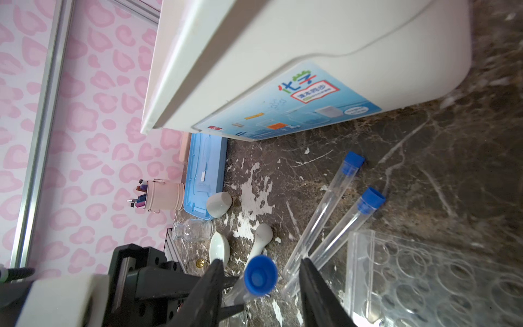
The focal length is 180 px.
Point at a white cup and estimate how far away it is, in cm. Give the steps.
Position in the image: (219, 204)
Opposite edges: (212, 195), (226, 212)
Size in pixels = √((226 - 212)² + (212 - 195)²) = 22 px
True size ≈ 4.2 cm
Distance = focal length · true size / size in pixels = 180 · 4.2 / 22 = 34.4 cm
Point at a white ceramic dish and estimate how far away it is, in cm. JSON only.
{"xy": [219, 248], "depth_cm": 35.2}
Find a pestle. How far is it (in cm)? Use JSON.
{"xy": [262, 240], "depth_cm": 24.9}
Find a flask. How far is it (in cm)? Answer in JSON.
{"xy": [194, 230], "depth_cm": 45.9}
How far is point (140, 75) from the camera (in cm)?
66.1
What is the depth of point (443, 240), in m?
0.126
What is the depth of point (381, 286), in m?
0.148
